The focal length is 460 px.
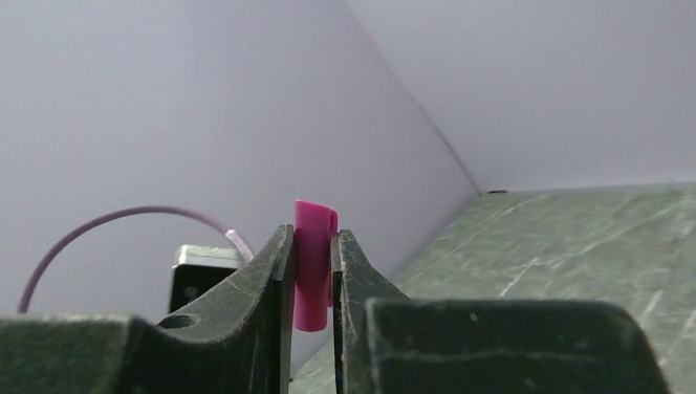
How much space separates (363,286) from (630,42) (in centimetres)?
57.2

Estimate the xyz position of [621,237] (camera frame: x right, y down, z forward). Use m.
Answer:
(0.333, 0.049, 0.563)

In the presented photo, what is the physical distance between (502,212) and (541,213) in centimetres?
9.1

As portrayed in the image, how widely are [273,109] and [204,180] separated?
0.581ft

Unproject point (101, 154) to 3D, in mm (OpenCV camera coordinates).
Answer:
(-400, -69, 720)

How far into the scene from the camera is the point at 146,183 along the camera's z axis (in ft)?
2.43

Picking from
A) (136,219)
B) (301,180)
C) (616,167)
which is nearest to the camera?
(616,167)

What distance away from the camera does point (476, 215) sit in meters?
0.87

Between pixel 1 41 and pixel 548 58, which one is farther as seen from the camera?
pixel 1 41

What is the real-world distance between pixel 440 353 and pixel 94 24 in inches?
33.92

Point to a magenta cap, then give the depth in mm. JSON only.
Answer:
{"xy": [314, 214], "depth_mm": 146}

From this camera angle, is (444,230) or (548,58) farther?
(444,230)

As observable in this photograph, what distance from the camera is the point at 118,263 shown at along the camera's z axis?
2.369 ft

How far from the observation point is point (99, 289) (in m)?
0.71

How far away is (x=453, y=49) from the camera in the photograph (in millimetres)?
750

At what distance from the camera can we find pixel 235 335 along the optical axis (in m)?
0.06

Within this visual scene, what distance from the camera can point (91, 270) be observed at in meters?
0.71

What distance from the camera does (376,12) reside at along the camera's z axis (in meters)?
0.83
